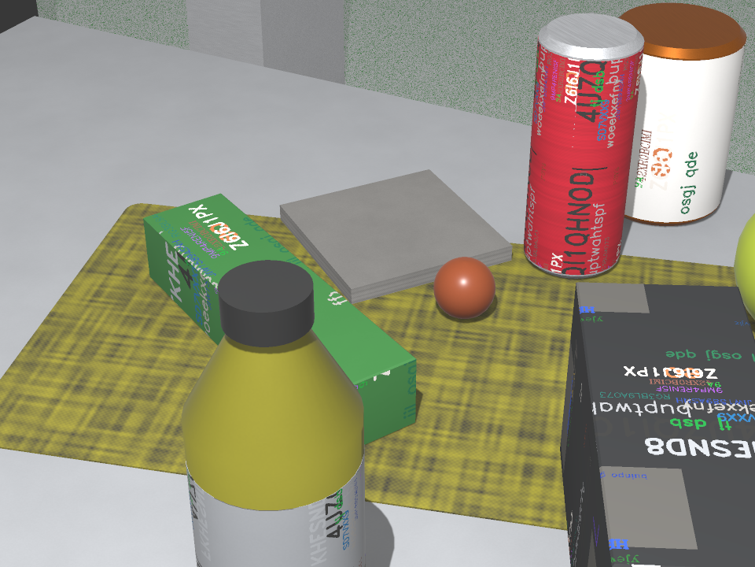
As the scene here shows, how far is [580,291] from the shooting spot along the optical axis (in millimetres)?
544

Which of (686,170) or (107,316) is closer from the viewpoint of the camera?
(107,316)

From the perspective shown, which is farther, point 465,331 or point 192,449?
point 465,331

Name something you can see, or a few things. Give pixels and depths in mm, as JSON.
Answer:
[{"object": "bottle", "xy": [274, 433], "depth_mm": 418}, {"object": "ball", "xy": [464, 287], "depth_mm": 668}]

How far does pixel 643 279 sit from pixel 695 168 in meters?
0.075

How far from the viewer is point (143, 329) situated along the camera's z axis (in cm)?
68.1

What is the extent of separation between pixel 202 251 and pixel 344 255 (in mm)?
87

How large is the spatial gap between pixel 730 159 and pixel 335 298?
1970 mm

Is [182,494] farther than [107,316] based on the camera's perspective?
No

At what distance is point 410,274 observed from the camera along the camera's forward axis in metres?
0.708

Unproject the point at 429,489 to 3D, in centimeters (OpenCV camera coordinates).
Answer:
(2.3, 9.0, 58.0)

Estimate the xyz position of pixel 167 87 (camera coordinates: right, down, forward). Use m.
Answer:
(-0.147, -0.137, 0.926)

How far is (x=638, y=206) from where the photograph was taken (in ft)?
2.497

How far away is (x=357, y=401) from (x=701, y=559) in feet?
0.398

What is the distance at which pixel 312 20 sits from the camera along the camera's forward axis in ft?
8.288

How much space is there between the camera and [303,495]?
1.402ft

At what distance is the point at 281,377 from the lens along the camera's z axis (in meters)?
0.417

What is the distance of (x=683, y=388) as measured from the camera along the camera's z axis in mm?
490
